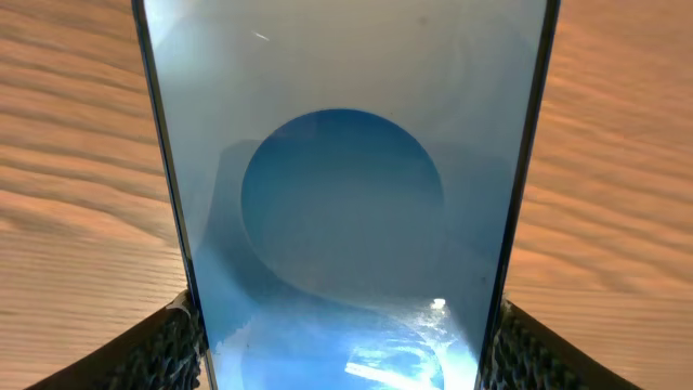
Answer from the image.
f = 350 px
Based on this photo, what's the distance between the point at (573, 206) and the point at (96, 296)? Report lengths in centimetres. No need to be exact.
25 cm
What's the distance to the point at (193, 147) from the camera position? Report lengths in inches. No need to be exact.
3 in
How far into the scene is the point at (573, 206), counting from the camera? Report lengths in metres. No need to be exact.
0.19 m
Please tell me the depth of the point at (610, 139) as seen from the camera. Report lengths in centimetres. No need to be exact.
19 cm
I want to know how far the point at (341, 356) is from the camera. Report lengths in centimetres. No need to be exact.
9 cm
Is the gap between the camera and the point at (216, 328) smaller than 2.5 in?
No
